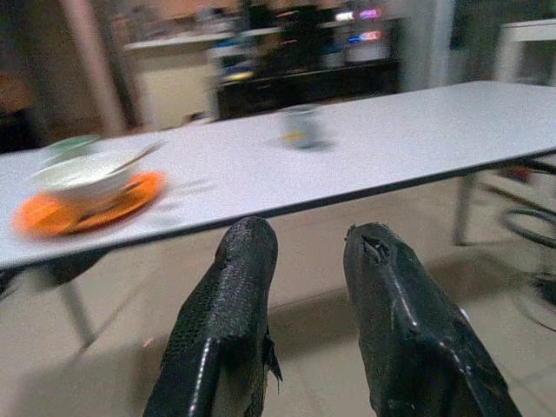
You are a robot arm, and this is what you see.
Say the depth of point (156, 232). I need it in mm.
Roughly 472 mm

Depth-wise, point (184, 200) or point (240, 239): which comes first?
Point (240, 239)

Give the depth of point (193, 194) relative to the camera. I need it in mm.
Roughly 587 mm

